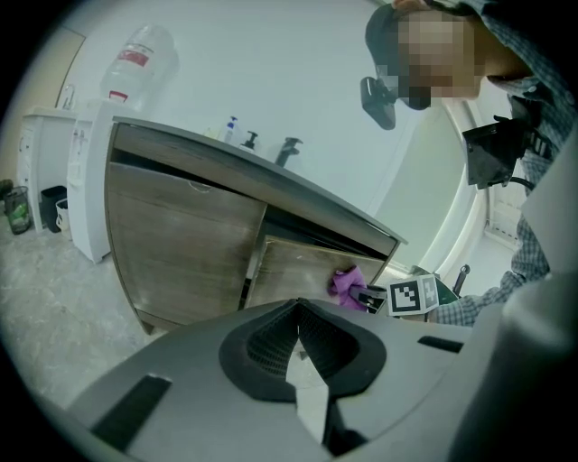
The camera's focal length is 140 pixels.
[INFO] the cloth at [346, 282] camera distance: 31.5 cm
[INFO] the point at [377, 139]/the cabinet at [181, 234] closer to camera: the cabinet at [181, 234]
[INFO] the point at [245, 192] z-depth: 22.4 cm
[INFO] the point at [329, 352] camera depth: 6.9 cm
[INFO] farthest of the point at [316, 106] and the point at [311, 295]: the point at [316, 106]
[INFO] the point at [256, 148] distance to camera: 58.7 cm
